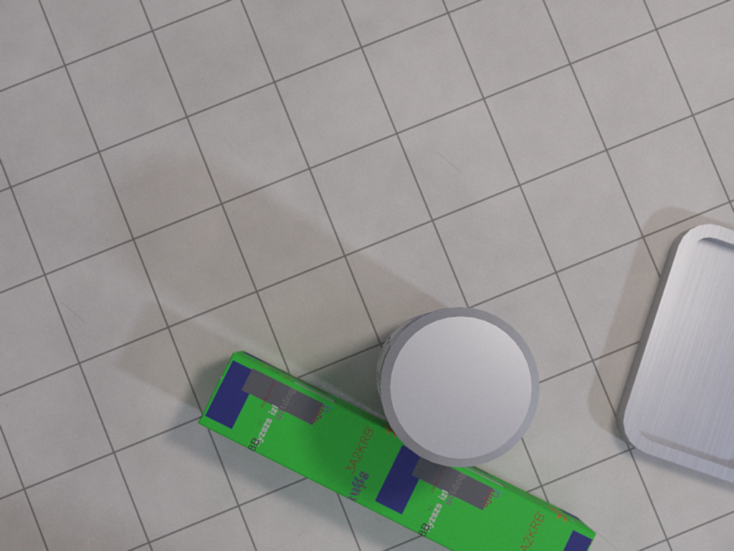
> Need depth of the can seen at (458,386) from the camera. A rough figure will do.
The can seen at (458,386) sits about 41 cm away.
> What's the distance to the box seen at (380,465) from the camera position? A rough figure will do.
About 49 cm from the camera.
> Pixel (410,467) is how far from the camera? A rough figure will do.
It's roughly 49 cm from the lens.
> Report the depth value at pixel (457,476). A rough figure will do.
It's about 49 cm away.
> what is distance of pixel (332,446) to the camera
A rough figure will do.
Depth: 49 cm.
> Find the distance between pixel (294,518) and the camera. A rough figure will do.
It's roughly 53 cm from the lens.
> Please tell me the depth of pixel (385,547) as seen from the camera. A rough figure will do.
It's 53 cm away.
